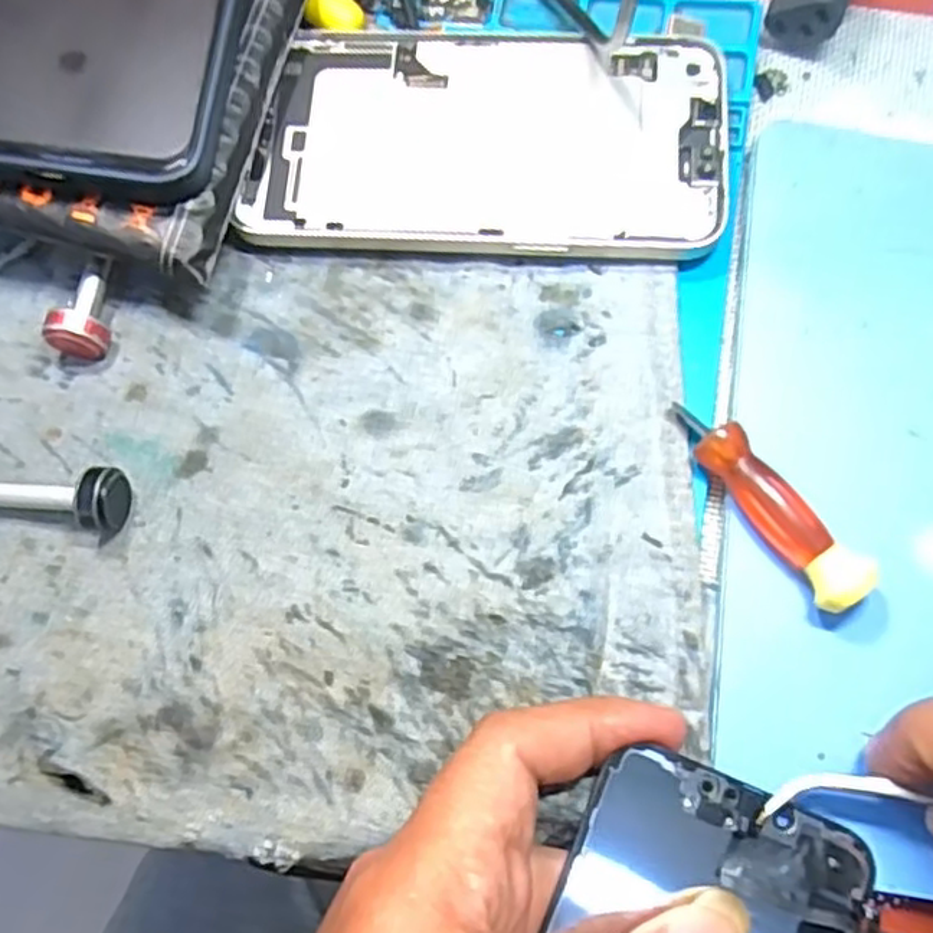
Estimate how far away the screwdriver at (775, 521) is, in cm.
21.8
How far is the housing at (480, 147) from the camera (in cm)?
25.7
